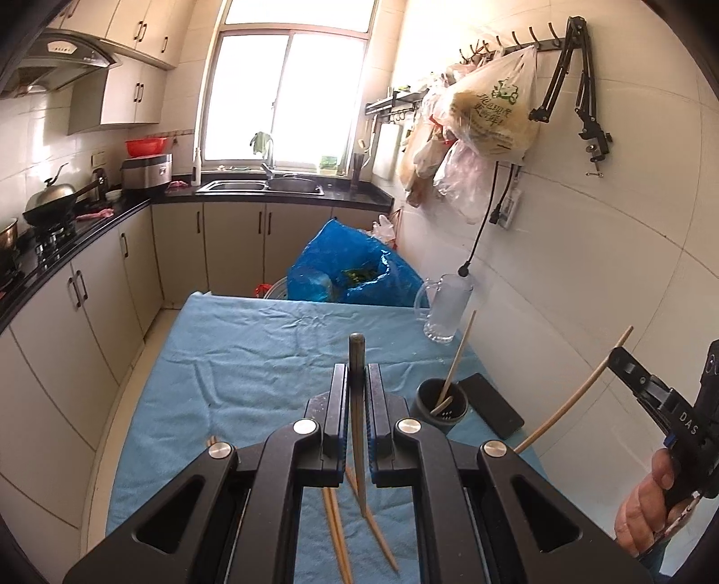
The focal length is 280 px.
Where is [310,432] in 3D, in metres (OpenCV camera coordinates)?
(-0.014, 0.039, 0.075)

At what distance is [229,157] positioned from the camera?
1718 millimetres

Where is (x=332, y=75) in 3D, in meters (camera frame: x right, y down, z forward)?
(-0.179, -1.632, 1.503)

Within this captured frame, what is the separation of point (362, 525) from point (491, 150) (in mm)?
786

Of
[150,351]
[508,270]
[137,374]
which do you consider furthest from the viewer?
[150,351]

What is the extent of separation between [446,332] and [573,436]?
1.327ft

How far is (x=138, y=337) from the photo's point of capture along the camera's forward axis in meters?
1.182

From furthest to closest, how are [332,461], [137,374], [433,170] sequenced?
1. [137,374]
2. [433,170]
3. [332,461]

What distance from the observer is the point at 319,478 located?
0.066 m

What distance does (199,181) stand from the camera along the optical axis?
144.9cm

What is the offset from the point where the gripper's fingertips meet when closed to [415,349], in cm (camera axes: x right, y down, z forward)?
(13.1, 7.5, 47.4)

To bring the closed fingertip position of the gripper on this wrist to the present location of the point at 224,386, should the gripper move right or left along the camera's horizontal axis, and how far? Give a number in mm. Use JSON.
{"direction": "left", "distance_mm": 228}

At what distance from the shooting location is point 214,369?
44.3cm

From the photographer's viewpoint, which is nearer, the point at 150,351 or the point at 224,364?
the point at 224,364

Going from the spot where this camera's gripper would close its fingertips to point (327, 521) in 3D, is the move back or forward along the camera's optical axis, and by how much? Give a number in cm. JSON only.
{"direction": "forward", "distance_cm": 13.8}

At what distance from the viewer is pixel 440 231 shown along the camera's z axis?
39.61 inches

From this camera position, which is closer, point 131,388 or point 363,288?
point 363,288

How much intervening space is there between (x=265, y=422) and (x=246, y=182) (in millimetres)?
1665

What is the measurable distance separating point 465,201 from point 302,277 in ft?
1.808

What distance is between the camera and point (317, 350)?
54.5 centimetres

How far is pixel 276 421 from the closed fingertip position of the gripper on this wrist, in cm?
32.5

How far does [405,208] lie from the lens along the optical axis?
1330 millimetres

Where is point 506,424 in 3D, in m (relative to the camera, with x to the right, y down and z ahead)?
(0.287, 0.238, 0.435)

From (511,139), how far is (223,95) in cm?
198.9

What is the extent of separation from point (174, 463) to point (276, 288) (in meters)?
0.753

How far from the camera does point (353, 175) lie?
181.7 centimetres
